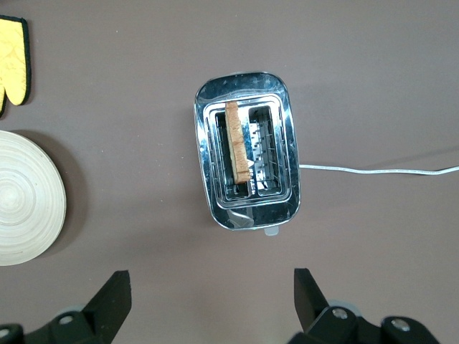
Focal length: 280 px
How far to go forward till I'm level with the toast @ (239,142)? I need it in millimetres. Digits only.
244
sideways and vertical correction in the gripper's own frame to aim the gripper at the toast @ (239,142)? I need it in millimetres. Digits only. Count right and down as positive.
25, -75
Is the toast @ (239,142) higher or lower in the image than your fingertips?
higher
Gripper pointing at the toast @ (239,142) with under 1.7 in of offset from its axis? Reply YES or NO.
NO
